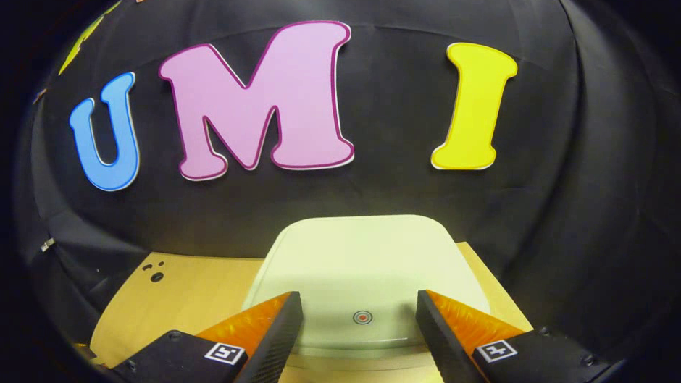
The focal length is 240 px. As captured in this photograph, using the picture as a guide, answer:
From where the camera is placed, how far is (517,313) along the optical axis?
0.318 m

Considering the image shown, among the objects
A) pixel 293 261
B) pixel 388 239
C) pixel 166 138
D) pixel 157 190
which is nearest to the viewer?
pixel 293 261

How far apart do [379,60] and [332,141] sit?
0.571 feet

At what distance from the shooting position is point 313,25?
0.891ft

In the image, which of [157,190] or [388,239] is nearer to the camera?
[388,239]

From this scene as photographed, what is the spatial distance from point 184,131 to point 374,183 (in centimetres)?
38.5

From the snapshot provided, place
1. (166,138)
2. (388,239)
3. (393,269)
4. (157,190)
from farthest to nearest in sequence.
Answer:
(157,190)
(166,138)
(388,239)
(393,269)

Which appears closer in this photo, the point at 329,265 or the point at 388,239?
the point at 329,265

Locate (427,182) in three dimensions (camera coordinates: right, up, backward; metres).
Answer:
(0.172, 0.022, -0.445)

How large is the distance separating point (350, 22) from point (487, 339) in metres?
0.430

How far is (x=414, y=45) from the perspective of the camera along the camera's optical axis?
0.294 meters

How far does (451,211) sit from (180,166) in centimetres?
60.1

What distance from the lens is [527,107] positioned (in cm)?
34.2

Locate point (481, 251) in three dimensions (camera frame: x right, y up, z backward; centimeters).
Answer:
(41.8, -20.2, -58.6)

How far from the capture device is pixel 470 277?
169 millimetres

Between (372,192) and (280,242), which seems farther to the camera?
(372,192)

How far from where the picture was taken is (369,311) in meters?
0.147

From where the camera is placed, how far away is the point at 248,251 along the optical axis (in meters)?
0.562

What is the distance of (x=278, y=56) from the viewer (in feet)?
0.977

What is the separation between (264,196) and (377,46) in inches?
14.60

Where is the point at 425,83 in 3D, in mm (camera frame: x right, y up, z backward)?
(137, 205, -331)

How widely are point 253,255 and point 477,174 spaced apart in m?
0.591

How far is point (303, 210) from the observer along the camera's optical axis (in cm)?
47.4
